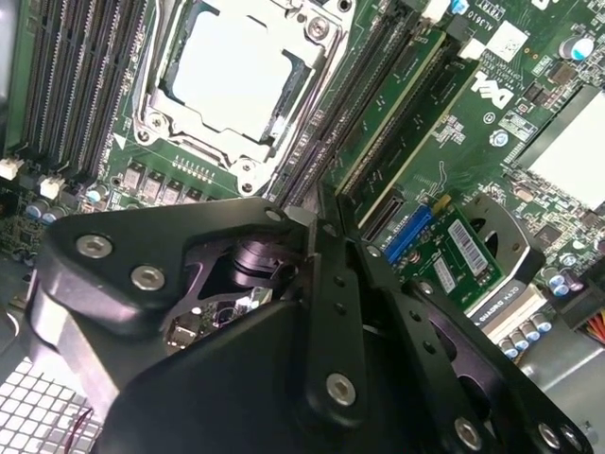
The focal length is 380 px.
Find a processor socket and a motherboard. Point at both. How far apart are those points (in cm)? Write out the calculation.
Processor socket: pixel (247, 66), depth ≈ 15.8 cm
Motherboard: pixel (297, 99), depth ≈ 16.7 cm
Difference across the image ≈ 2.4 cm
Depth difference = 16.7 − 15.8 = 0.9 cm
Total distance = √(difference across the image² + depth difference²) = √(2.4² + 0.9²) = 2.6 cm
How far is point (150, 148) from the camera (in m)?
0.19
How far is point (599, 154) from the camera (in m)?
0.17
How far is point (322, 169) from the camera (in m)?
0.19
